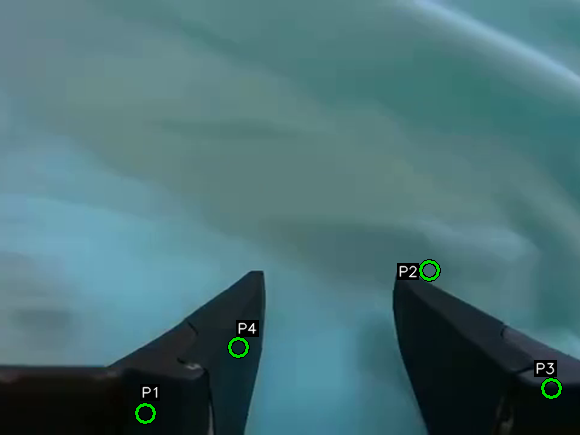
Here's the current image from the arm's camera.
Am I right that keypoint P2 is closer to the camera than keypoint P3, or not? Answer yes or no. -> No.
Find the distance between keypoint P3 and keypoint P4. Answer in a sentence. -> The segment joining keypoint P3 and keypoint P4 has a length of 5.0 cm.
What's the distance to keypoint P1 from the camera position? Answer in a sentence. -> From the lens, keypoint P1 is about 3.9 cm away.
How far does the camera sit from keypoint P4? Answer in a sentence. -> The distance from the camera to keypoint P4 is 7.5 cm.
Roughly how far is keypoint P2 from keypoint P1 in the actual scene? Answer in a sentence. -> In the real scene, keypoint P2 and keypoint P1 are separated by 11.8 cm, point to point.
